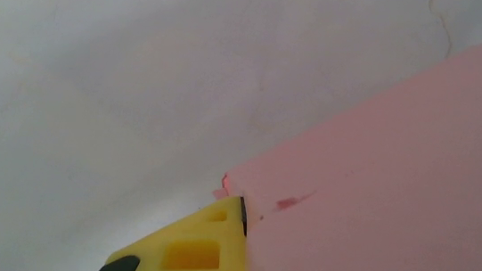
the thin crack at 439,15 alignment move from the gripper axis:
right: 124 mm, up: 15 mm
